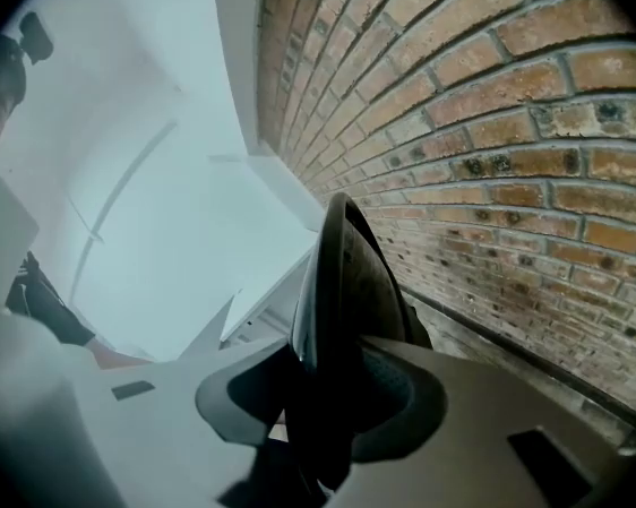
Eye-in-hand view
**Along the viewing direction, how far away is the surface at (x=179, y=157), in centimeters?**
94.3 cm

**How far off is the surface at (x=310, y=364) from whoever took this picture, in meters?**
0.079 m

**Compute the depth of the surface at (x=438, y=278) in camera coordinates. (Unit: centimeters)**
62.3 cm

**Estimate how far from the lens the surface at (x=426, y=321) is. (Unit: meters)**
0.849 m

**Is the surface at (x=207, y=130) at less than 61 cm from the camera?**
no

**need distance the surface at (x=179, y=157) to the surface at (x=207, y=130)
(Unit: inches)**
11.4 in

